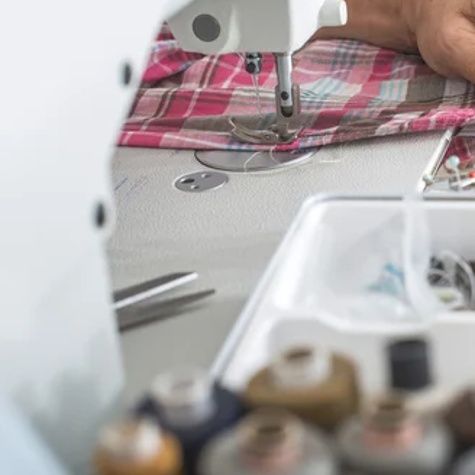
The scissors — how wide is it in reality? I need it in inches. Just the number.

1.0

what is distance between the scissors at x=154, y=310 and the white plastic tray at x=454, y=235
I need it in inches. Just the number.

7.3

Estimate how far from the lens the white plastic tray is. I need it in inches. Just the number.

45.4

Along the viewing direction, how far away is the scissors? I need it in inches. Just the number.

43.9

